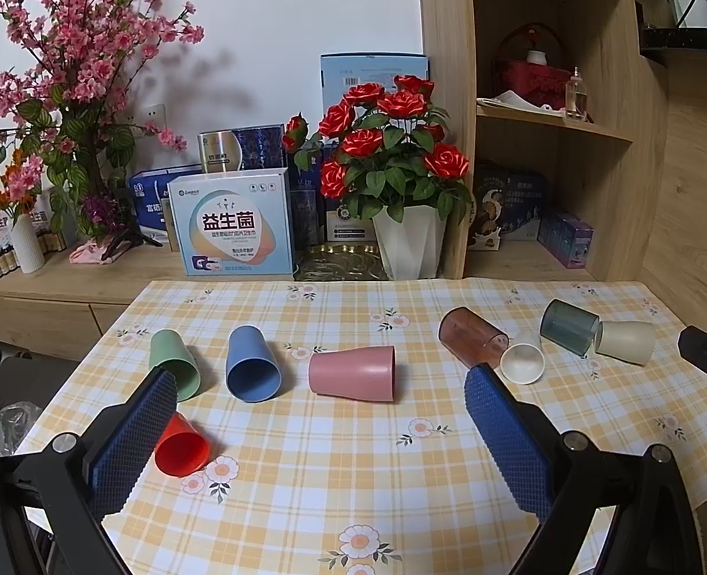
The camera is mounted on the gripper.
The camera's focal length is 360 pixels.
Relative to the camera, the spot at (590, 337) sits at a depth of 18.6 in.
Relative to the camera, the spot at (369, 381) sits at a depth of 16.3 in.
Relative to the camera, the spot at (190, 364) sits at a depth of 16.5 in.
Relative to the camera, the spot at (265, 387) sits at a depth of 18.0 in.
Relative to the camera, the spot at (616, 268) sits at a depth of 27.7 in.
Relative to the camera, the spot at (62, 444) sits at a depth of 2.3 in.
